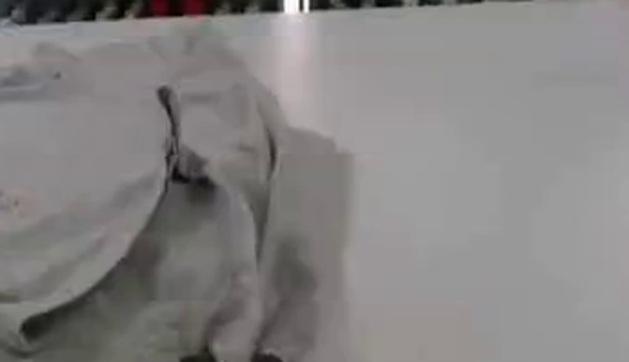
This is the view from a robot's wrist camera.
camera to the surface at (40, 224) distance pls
28.6 centimeters
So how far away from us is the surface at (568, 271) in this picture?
28.7 centimeters
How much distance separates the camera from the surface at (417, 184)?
35.1 centimeters
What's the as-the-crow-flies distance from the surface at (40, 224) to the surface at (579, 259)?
25.8 centimeters
